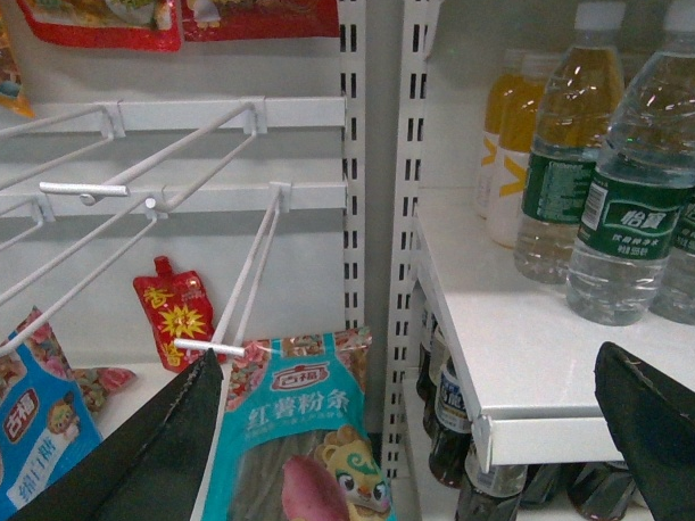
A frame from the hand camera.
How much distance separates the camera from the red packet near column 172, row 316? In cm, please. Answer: Estimated at 62.7cm.
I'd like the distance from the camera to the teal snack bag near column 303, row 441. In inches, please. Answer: It's about 19.4in away.
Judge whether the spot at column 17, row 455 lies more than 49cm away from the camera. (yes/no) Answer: no
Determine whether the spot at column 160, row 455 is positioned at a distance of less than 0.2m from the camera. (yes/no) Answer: yes
